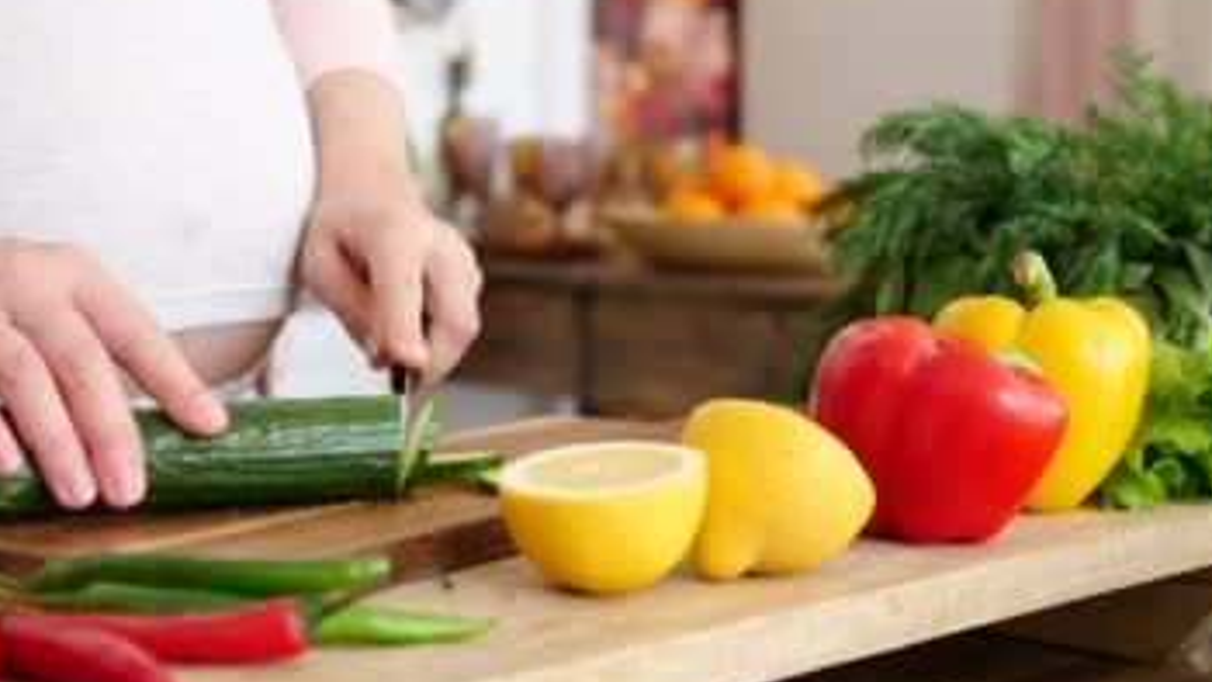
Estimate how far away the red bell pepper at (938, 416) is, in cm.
111.6
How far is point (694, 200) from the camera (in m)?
3.396
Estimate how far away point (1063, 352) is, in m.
1.210
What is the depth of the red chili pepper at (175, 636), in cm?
84.4
